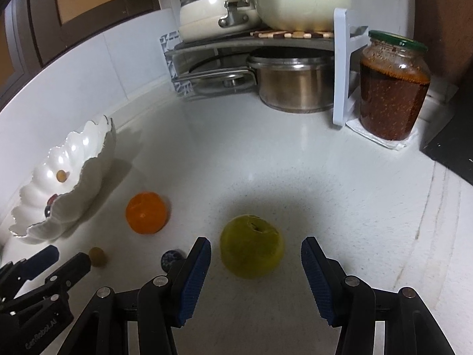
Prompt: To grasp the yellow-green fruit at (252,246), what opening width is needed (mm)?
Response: 44 mm

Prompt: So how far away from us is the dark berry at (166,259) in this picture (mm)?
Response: 157 mm

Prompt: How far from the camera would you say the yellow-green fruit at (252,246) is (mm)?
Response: 127 mm

